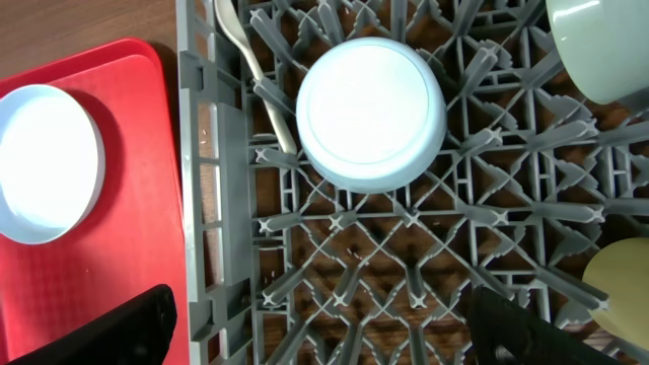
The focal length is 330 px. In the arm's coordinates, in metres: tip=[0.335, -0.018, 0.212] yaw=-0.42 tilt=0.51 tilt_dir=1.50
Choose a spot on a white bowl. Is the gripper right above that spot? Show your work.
White bowl: at (53, 158)
Spot straight below the gripper: (365, 231)
Gap right in the image ≈ -0.371 m
Gap up in the image ≈ 0.076 m
Image right, in the arm's axes = (cos(yaw), sin(yaw)) = (cos(-0.42), sin(-0.42)) = (0.913, -0.408)
Image up, in the arm's axes = (-sin(yaw), cos(yaw)) = (0.408, 0.913)
Move = gap right × image right + gap up × image up = -0.371 × (0.913, -0.408) + 0.076 × (0.408, 0.913) = (-0.308, 0.221) m
New position = tip + move = (0.335, -0.018) + (-0.308, 0.221) = (0.027, 0.203) m
Length of the move = √((-0.308)² + 0.221²) = 0.379 m
Lined up (within 0.02 m)? 0.379 ≥ 0.02, so no
